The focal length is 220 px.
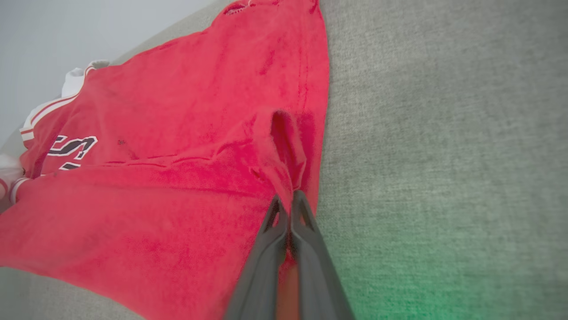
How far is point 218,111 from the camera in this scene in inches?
5.51

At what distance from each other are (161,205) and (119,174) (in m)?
0.049

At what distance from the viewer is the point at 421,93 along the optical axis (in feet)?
0.332

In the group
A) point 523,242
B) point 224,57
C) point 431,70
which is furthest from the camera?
point 224,57

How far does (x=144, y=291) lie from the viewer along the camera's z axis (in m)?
0.126

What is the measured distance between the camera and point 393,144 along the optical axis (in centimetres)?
10.1

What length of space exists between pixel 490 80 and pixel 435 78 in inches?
0.83

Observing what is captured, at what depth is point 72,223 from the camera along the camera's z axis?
160 mm

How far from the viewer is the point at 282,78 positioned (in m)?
0.128

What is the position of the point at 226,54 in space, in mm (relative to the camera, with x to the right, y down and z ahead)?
(-40, -73, 153)

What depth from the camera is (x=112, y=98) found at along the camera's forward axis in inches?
7.34

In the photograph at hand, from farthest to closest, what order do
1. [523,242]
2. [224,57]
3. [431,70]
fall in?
[224,57]
[431,70]
[523,242]

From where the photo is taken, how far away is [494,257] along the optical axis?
0.248ft

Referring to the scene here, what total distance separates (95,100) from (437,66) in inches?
10.62

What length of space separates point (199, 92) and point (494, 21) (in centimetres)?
16.7

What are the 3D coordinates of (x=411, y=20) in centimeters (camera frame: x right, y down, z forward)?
(6.8, -7.4, 11.3)

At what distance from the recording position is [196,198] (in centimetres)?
12.7

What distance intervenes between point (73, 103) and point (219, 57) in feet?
0.685

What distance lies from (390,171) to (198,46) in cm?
16.4

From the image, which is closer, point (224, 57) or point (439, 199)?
point (439, 199)

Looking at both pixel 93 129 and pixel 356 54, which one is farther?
pixel 93 129

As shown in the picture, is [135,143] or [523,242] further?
[135,143]

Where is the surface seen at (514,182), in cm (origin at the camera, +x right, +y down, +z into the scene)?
(8.7, 0.9, 7.9)
